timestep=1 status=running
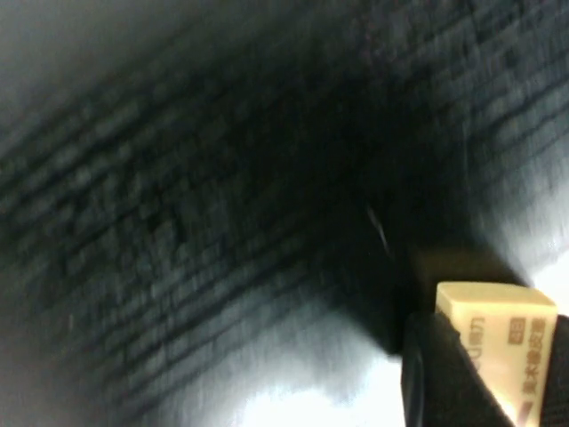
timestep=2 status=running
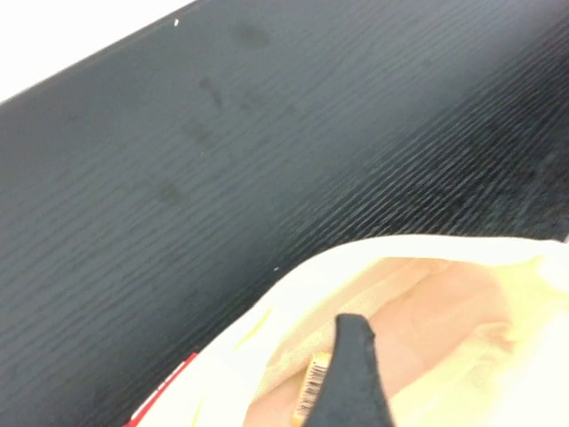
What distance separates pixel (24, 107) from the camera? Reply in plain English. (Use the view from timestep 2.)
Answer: The camera is separated from pixel (24, 107) by 29.6 cm.
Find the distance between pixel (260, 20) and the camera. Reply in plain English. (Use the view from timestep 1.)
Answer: Pixel (260, 20) appears at a camera distance of 11.0 cm.
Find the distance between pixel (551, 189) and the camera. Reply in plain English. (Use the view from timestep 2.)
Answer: The photo places pixel (551, 189) at a depth of 35.4 cm.
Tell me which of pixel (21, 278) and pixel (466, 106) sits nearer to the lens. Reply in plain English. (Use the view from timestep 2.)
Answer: Between pixel (21, 278) and pixel (466, 106), the one closer to the camera is pixel (21, 278).
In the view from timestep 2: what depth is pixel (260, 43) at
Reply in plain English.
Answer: The camera sees pixel (260, 43) at a depth of 34.9 cm.
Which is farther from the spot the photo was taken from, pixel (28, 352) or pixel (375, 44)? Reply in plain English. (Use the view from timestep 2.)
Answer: Looking at pixel (28, 352) and pixel (375, 44), the one further back is pixel (375, 44).
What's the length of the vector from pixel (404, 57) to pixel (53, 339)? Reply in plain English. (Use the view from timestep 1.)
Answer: The distance from pixel (404, 57) to pixel (53, 339) is 10.3 cm.
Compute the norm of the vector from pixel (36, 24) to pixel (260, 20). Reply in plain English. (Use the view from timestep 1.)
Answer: The segment joining pixel (36, 24) and pixel (260, 20) has a length of 4.5 cm.
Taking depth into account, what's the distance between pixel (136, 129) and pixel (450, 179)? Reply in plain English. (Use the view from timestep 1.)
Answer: distance from pixel (136, 129) to pixel (450, 179) is roughly 7.0 cm
